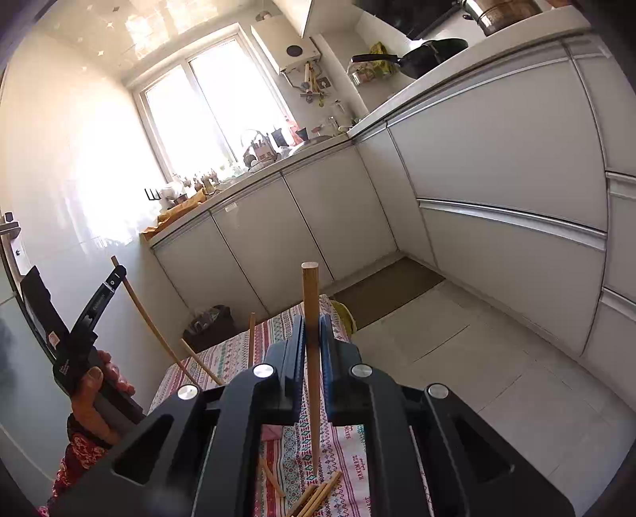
By my estimate, point (443, 376) is 59.6 cm from the camera.
By my estimate, point (190, 164) is 160.5 cm from the camera.
By my estimate, point (227, 236) is 115.4 cm from the camera.
By my estimate, point (173, 170) is 159.6 cm from the camera.
By my estimate, point (208, 279) is 119.8 cm from the camera.
